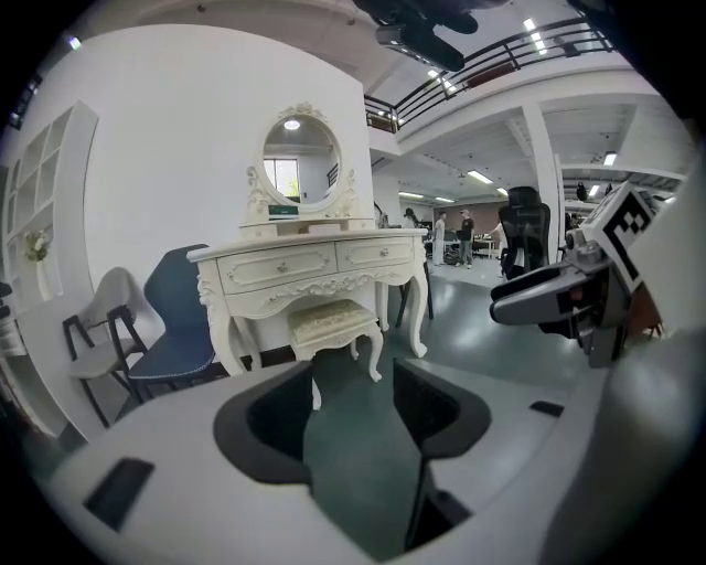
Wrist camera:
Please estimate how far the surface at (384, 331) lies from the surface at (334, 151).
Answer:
Around 48.1 in, point to point.
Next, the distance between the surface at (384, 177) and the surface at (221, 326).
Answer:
That's roughly 171.2 in.
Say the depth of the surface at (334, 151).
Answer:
It's 32.4 in away.
